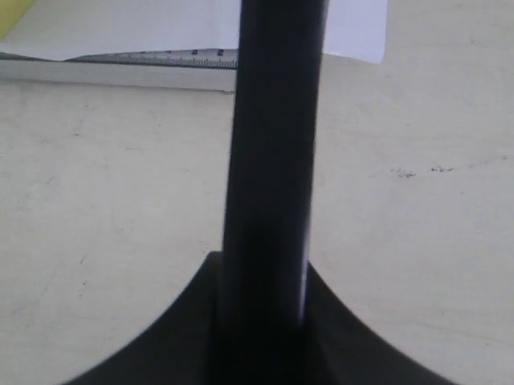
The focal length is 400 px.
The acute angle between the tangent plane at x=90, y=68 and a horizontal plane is 84°.
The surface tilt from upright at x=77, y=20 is 87°.
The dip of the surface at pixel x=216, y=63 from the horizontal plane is 7°.
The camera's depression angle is 84°.
